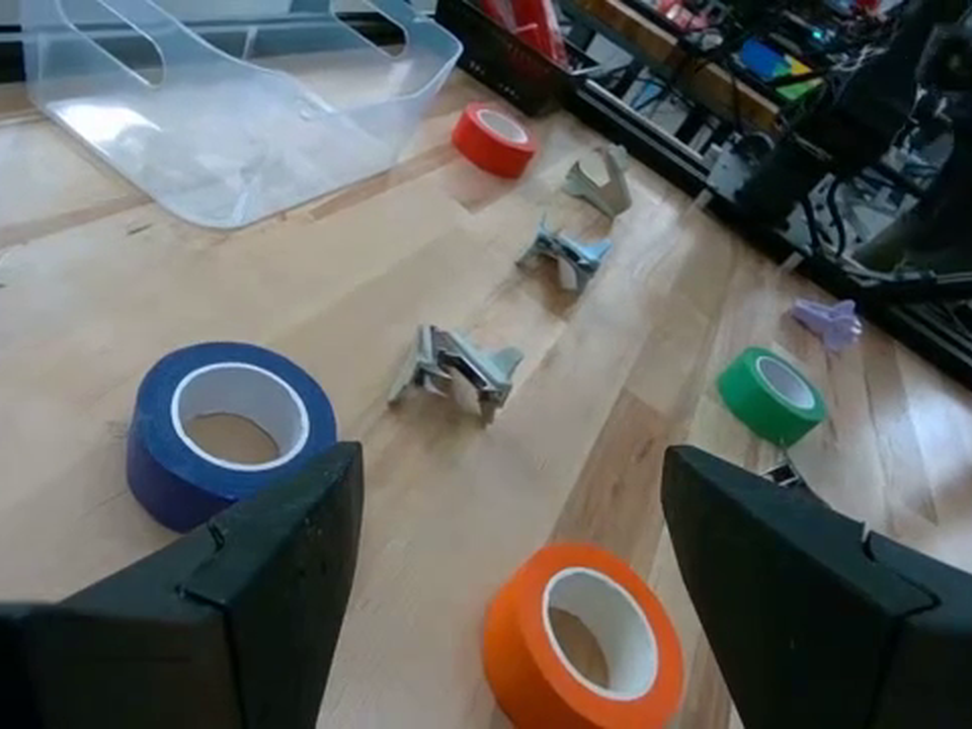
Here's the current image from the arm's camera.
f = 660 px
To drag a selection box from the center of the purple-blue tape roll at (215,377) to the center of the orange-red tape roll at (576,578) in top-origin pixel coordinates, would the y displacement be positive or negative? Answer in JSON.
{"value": "positive"}
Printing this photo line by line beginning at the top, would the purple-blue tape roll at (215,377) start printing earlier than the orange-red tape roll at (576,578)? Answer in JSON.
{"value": "yes"}
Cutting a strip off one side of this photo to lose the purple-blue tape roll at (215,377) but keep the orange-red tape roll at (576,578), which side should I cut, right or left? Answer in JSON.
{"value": "left"}
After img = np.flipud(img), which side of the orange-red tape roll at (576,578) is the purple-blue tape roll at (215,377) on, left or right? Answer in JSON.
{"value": "left"}
